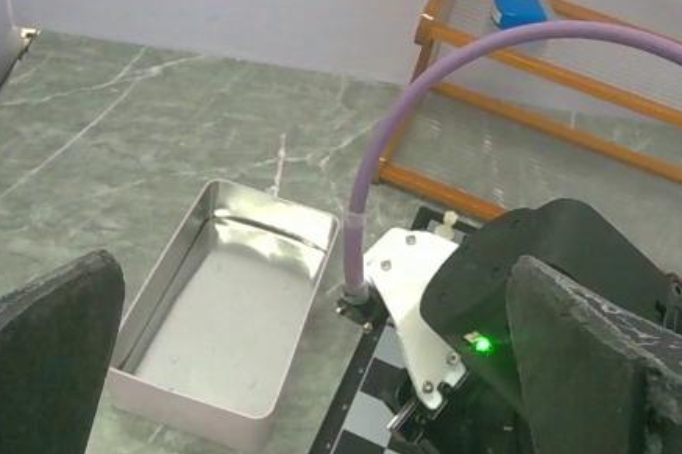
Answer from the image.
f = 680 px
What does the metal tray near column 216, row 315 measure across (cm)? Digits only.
12.4
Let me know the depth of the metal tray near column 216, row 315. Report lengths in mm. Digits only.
523
